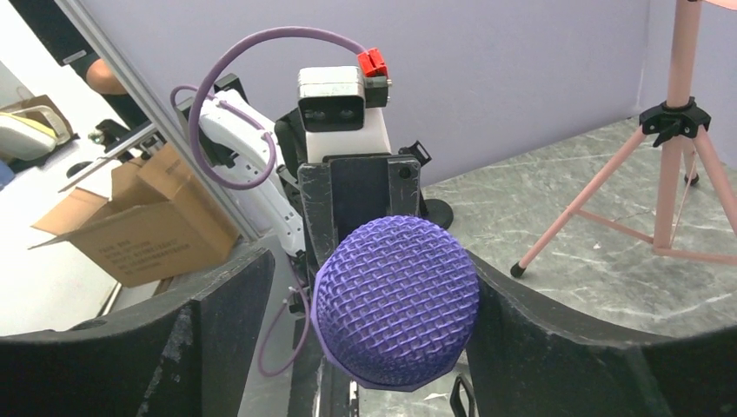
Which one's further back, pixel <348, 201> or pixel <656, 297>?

pixel <656, 297>

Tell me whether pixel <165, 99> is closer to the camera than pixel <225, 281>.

no

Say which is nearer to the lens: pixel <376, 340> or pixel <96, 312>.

pixel <376, 340>

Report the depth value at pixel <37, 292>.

about 209.6 cm

